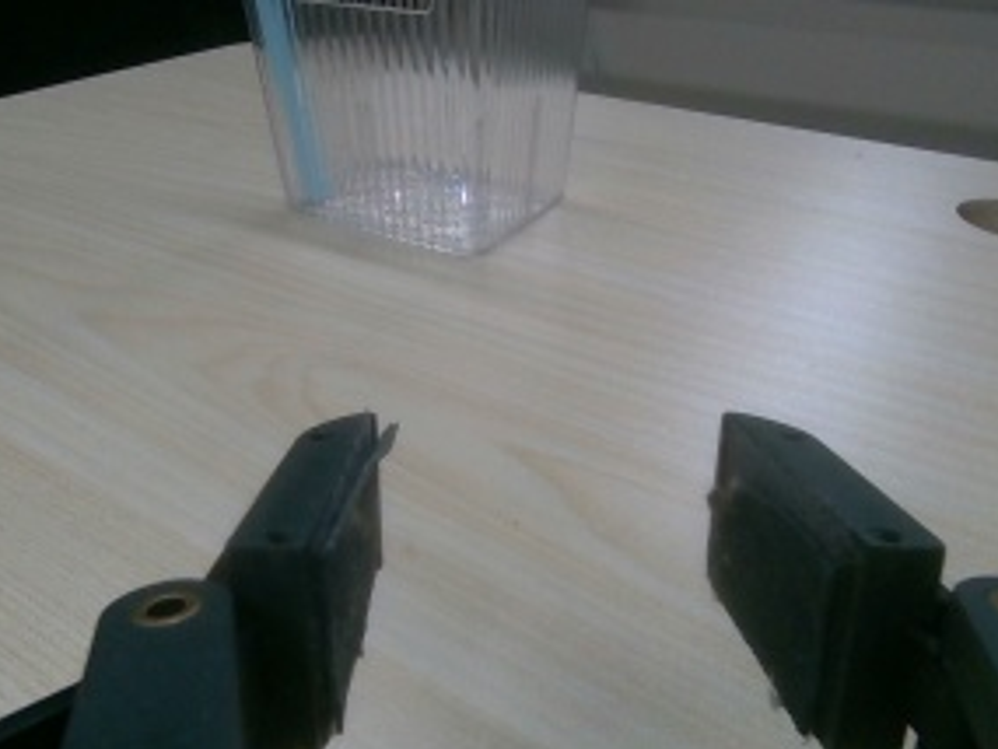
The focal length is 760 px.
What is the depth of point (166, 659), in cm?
6.0
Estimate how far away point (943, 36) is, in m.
1.41
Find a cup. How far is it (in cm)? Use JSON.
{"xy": [421, 89], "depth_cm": 26.1}
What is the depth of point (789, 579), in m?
0.08
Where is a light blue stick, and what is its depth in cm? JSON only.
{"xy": [306, 166], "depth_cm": 31.0}
